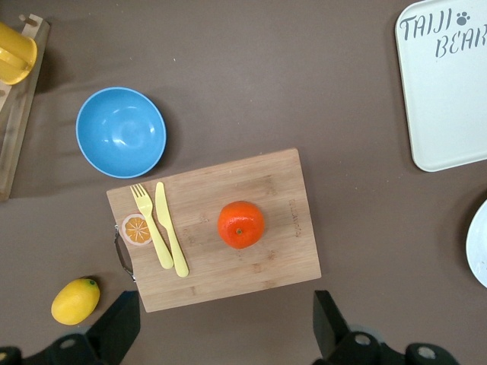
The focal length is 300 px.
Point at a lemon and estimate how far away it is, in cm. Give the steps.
Position in the image: (77, 300)
Edges: (63, 288), (89, 314)
Size in the image = √((89 − 63)² + (314 − 288)²) = 37 px
Physical size ≈ 6.3 cm
Distance = focal length × physical size / size in the image = 300 × 6.3 / 37 = 51.1 cm
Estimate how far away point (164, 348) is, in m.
0.57
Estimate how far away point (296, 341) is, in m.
0.56
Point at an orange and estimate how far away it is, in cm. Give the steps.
Position in the image: (240, 220)
Edges: (219, 234), (261, 213)
Size in the image = √((261 − 219)² + (234 − 213)²) = 47 px
Physical size ≈ 7.2 cm
Distance = focal length × physical size / size in the image = 300 × 7.2 / 47 = 46.0 cm
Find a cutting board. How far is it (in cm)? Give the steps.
Position in the image: (268, 180)
Edges: (127, 249), (309, 213)
Size in the image = √((309 − 127)² + (249 − 213)²) = 186 px
Physical size ≈ 32.4 cm
Distance = focal length × physical size / size in the image = 300 × 32.4 / 186 = 52.3 cm
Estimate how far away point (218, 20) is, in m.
0.46
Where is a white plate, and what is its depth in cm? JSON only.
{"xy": [475, 264], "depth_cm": 51.1}
